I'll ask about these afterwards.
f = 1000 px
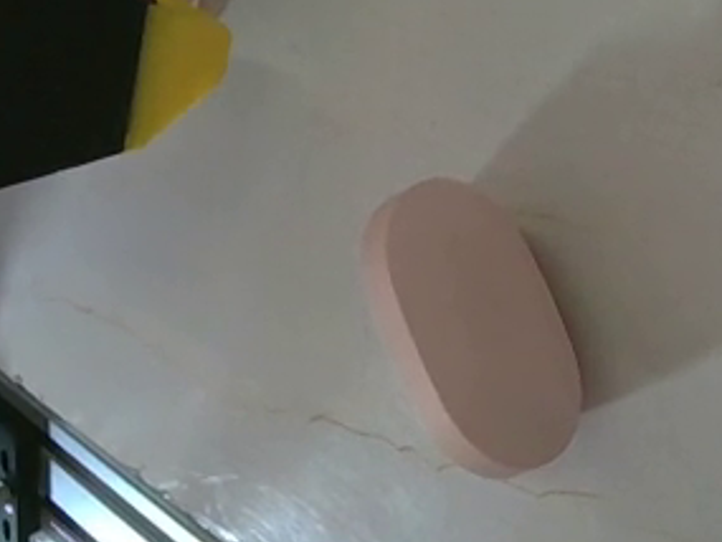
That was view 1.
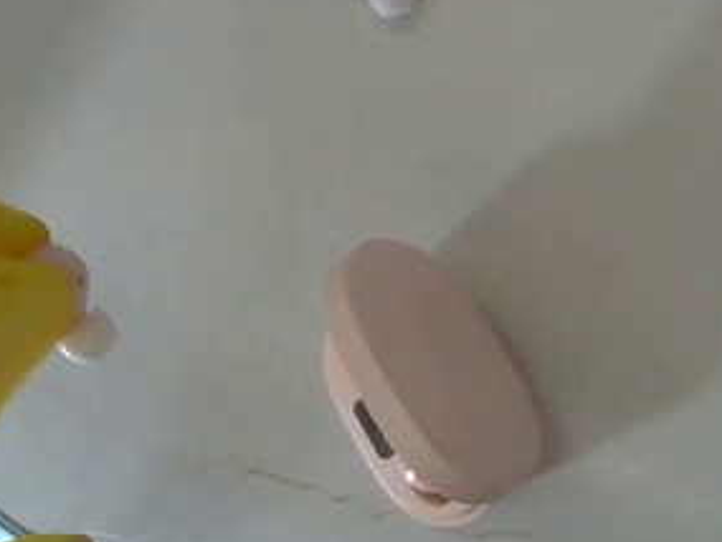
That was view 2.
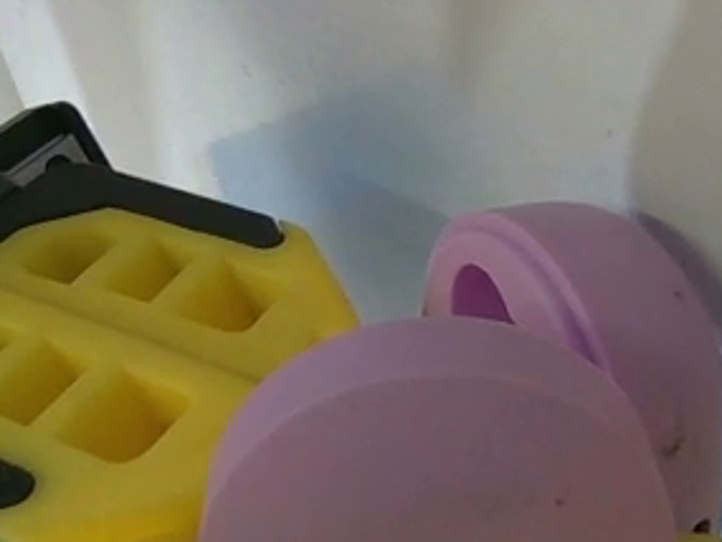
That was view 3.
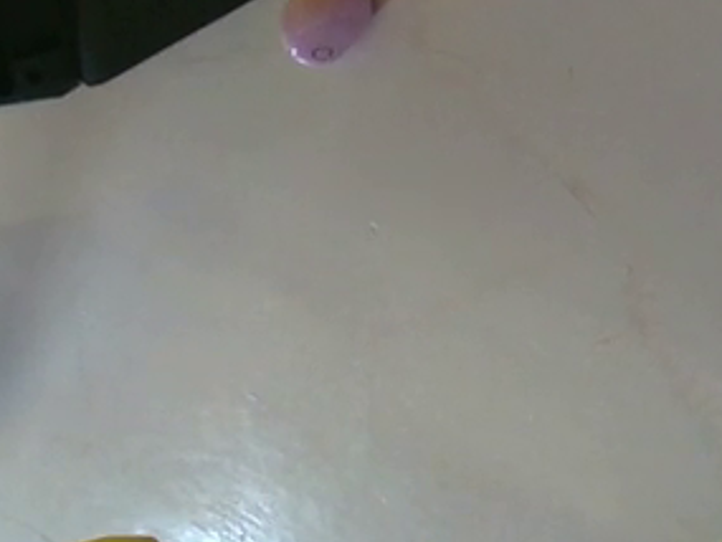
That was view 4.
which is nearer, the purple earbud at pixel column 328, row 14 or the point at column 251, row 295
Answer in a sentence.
The purple earbud at pixel column 328, row 14 is nearer the lens.
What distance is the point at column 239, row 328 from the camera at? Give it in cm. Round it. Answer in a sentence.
It's 26 cm away.
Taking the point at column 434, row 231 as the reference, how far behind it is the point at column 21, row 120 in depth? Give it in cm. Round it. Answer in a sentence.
I'd say 10 cm.
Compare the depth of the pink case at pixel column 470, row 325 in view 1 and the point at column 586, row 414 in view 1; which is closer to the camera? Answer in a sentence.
The pink case at pixel column 470, row 325 in view 1 is closest.
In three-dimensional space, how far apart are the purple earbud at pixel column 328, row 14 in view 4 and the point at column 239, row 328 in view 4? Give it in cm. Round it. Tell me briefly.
Close to 10 cm.
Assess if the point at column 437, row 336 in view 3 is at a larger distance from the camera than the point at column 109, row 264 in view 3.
No.
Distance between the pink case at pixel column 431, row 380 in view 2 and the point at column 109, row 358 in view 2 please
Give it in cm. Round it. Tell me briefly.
approx 16 cm
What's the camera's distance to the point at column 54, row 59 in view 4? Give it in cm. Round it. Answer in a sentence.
It's roughly 17 cm from the lens.
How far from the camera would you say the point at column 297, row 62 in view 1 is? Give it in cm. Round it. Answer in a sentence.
I'd estimate 26 cm.
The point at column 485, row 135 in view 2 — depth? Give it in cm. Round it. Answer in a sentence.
It's roughly 23 cm from the lens.
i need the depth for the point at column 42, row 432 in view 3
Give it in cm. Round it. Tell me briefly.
About 10 cm.
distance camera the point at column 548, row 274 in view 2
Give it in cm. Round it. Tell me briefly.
Roughly 23 cm.
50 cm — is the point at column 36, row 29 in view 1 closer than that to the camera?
Yes.
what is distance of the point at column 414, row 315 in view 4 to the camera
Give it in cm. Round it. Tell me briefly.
22 cm from the camera.
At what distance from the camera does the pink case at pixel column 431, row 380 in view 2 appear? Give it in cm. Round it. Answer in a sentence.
I'd say 20 cm.
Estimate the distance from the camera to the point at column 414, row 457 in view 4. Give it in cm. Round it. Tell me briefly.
23 cm.
